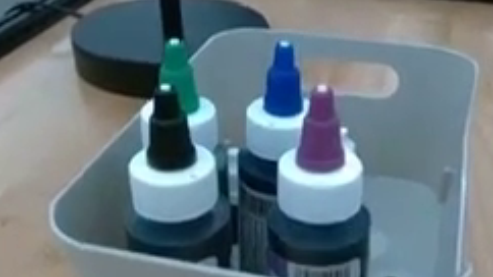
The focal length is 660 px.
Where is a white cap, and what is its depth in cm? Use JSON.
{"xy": [174, 194], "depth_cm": 19.8}
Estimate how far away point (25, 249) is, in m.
0.326
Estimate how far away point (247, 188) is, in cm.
23.9
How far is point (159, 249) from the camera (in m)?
0.202
